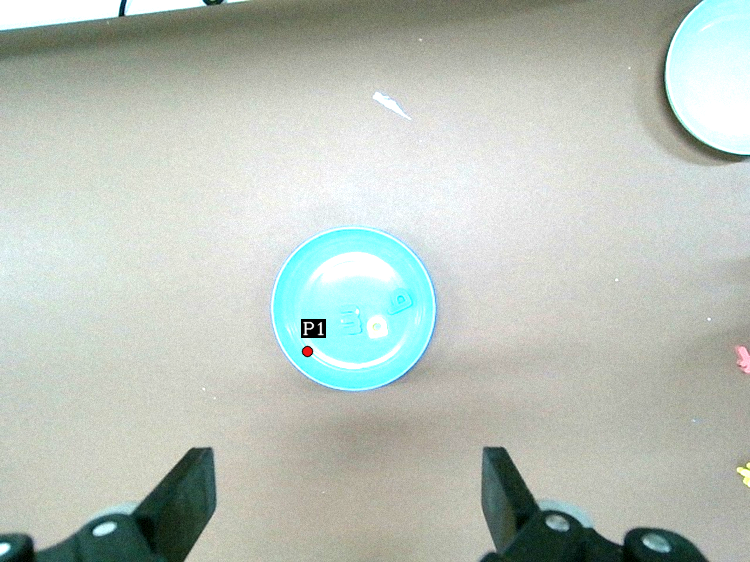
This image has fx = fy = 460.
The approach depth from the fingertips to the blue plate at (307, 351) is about 39.2cm.
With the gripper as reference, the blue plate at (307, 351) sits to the left.
